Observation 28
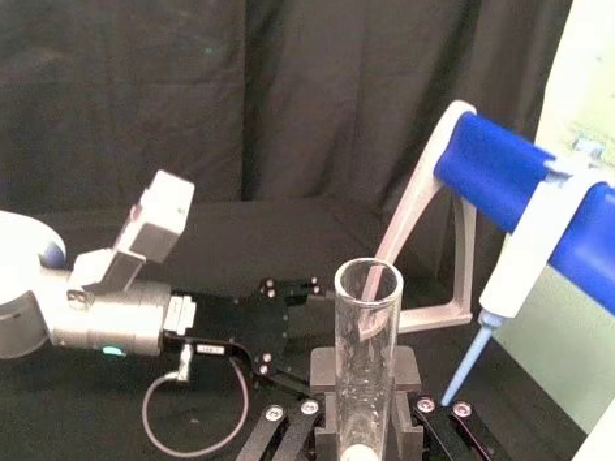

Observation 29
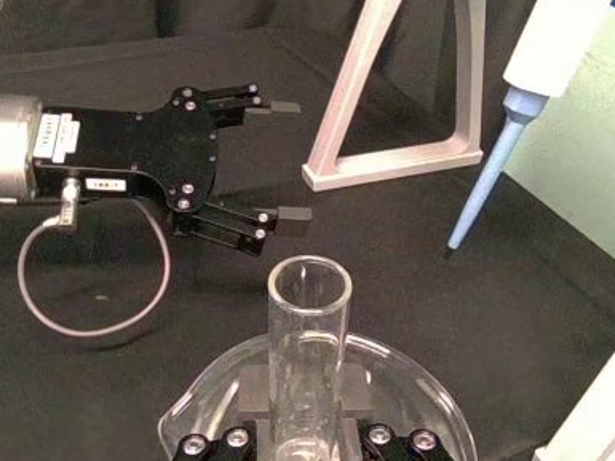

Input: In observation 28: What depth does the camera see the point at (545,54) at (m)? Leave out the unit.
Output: 0.765
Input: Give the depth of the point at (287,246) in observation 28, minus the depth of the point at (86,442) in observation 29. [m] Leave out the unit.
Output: 0.424
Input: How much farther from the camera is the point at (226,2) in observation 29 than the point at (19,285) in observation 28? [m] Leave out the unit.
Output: 0.386
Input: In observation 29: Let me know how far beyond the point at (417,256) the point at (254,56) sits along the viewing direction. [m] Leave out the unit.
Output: 0.247
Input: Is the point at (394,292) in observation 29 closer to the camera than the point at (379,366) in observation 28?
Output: no
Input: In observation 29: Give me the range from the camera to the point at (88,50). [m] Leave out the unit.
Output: 0.695
